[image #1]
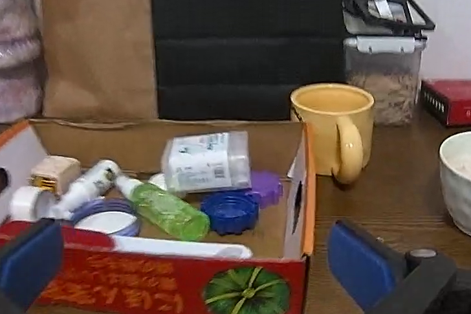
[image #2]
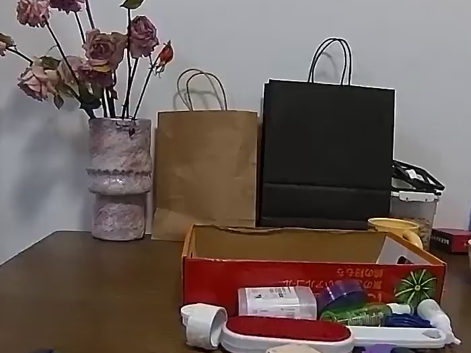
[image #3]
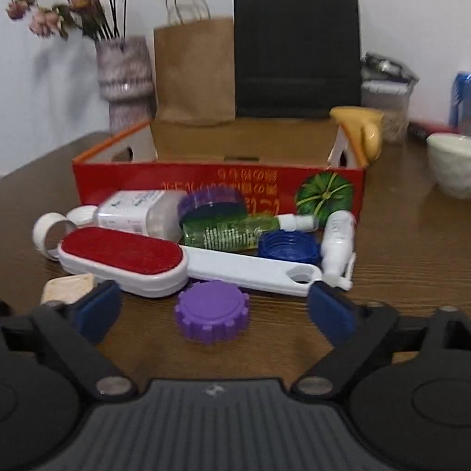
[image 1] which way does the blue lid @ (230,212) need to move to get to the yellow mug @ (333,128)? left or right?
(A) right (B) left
(A) right
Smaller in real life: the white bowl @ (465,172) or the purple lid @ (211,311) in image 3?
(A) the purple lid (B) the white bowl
(A) the purple lid
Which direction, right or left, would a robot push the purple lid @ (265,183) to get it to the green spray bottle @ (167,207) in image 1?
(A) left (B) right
(A) left
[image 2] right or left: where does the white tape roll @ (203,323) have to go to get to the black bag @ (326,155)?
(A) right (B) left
(A) right
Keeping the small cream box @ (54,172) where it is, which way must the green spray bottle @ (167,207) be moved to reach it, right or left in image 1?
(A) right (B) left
(B) left
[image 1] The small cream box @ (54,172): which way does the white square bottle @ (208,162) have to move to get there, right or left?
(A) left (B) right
(A) left
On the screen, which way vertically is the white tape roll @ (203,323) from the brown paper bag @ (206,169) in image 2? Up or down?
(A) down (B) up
(A) down
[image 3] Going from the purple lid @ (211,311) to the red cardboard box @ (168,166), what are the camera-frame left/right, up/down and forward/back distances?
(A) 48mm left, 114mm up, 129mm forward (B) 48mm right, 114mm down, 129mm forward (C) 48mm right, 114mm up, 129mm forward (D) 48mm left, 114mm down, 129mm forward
(A) 48mm left, 114mm up, 129mm forward
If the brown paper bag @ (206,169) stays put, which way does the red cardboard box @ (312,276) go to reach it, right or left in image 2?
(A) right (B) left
(B) left
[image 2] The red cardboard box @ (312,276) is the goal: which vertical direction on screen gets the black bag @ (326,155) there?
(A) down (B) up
(A) down
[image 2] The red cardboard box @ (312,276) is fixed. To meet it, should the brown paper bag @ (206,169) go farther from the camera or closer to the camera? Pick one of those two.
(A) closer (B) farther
(A) closer
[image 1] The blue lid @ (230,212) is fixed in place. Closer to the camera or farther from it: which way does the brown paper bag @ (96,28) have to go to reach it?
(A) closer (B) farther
(A) closer
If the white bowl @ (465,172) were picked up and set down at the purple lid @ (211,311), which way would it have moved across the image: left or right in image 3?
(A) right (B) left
(B) left
